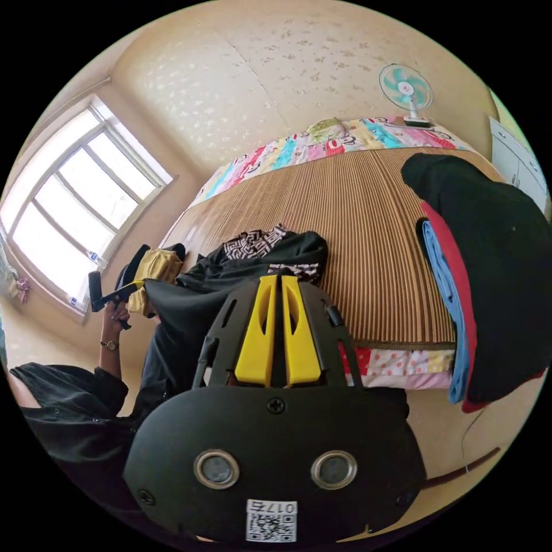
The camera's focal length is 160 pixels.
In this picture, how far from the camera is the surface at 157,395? 0.361 m.
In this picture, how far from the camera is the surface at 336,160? 0.607 m.
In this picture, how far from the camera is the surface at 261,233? 0.521 m.
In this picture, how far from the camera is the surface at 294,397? 0.047 m.
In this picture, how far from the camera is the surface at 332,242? 0.393 m.
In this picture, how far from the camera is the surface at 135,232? 1.279 m.
